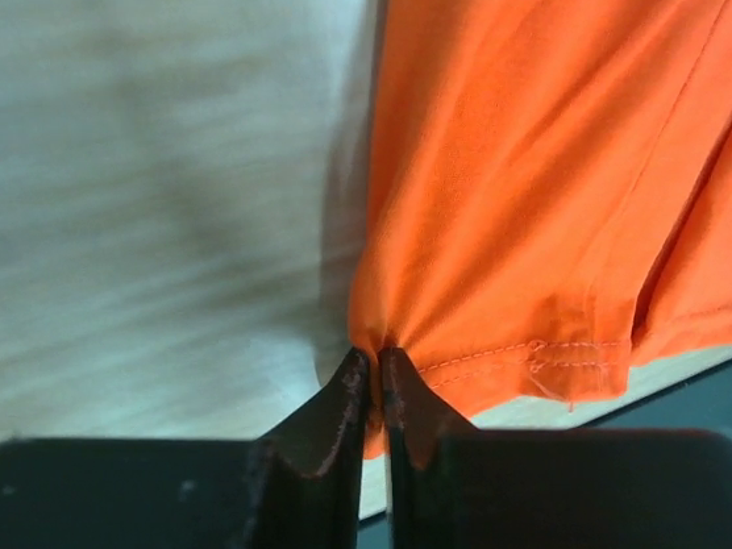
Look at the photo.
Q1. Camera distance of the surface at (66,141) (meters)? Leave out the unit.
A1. 0.096

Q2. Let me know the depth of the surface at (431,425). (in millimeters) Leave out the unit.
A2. 87

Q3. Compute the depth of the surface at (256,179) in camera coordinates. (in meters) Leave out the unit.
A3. 0.113

